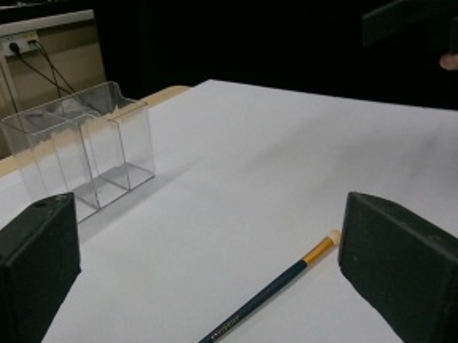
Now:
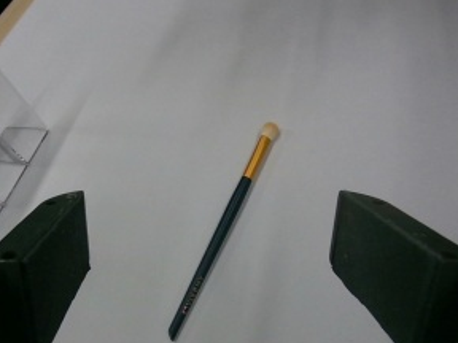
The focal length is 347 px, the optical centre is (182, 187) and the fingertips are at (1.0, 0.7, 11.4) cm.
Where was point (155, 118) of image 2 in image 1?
[242, 196]
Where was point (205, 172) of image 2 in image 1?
[270, 246]
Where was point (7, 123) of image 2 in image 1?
[129, 158]
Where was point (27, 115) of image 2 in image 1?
[147, 158]
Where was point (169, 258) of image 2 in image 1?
[215, 295]
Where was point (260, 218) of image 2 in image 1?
[305, 296]
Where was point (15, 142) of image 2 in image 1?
[130, 171]
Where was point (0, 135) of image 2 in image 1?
[124, 163]
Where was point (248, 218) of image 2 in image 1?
[295, 292]
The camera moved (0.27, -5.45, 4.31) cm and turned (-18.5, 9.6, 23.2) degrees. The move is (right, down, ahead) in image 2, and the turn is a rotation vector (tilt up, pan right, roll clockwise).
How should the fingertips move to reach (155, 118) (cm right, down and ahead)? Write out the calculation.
In image 1: (242, 196)
Lens distortion: small
With the camera's turn undone = (242, 196) rotated by (18.5, -9.6, -23.2) degrees = (161, 70)
Parallax in y = 70 - 118 = -48 px
Pixels from centre = 70 - 187 = -117 px
Depth = (focal length * move down - pixels from centre * move ahead) / parallax = (347 * (-5.45) - (-117) * 4.31) / (-48) = (-1891.15 - (-504.27)) / (-48) = -1386.88 / (-48) = 28.9 cm
Right of the camera = (x - centre x) * depth / focal length = (155 - 182) * 28.9 / 347 = -2.2 cm
Down from the camera = (y - centre y) * depth / focal length = (118 - 187) * 28.9 / 347 = -5.7 cm
From the fingertips = (right, down, depth) - fingertips = (-2.2, -5.7, 28.9) - (1.0, 0.7, 11.4) = (-3.2, -6.4, 17.5) cm
Between the fingers? no
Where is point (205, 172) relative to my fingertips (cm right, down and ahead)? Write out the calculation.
In image 1: (270, 246)
Lens distortion: small
With the camera's turn undone = (270, 246) rotated by (18.5, -9.6, -23.2) degrees = (205, 108)
Parallax in y = 108 - 172 = -64 px
Pixels from centre = 108 - 187 = -79 px
Depth = (focal length * move down - pixels from centre * move ahead) / parallax = (347 * (-5.45) - (-79) * 4.31) / (-64) = (-1891.15 - (-340.49)) / (-64) = -1550.66 / (-64) = 24.2 cm
Right of the camera = (x - centre x) * depth / focal length = (205 - 182) * 24.2 / 347 = 1.6 cm
Down from the camera = (y - centre y) * depth / focal length = (172 - 187) * 24.2 / 347 = -1.0 cm
From the fingertips = (right, down, depth) - fingertips = (1.6, -1.0, 24.2) - (1.0, 0.7, 11.4) = (0.6, -1.7, 12.8) cm
Between the fingers? no
